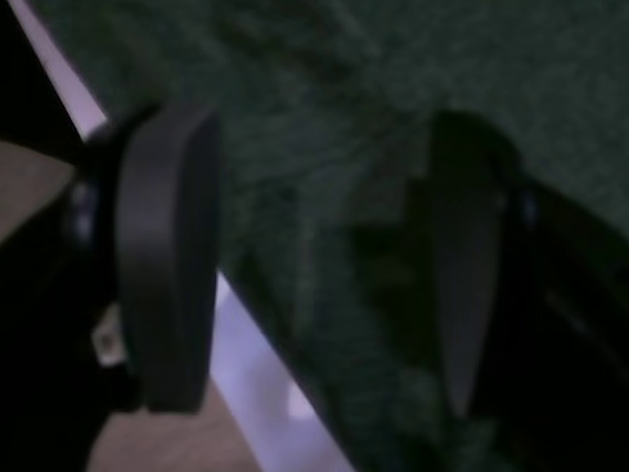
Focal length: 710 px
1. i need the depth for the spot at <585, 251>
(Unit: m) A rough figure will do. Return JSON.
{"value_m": 0.08}
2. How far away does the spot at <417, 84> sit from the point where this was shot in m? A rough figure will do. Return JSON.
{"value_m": 0.21}
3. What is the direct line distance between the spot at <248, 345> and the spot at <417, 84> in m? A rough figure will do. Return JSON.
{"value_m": 0.10}
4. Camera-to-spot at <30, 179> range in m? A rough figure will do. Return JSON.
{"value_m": 1.38}
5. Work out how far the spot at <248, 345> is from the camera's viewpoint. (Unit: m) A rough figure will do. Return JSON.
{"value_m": 0.24}
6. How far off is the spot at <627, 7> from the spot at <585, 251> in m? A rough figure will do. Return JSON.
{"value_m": 0.14}
